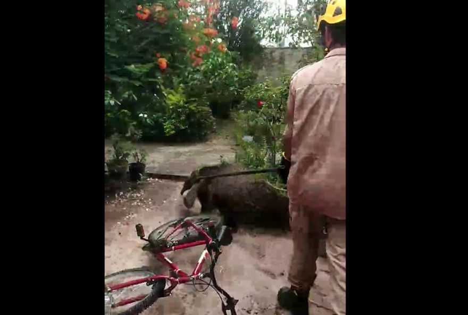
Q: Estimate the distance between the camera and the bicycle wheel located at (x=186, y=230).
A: Around 4.10 m
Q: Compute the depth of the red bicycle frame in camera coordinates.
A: Around 4.03 m
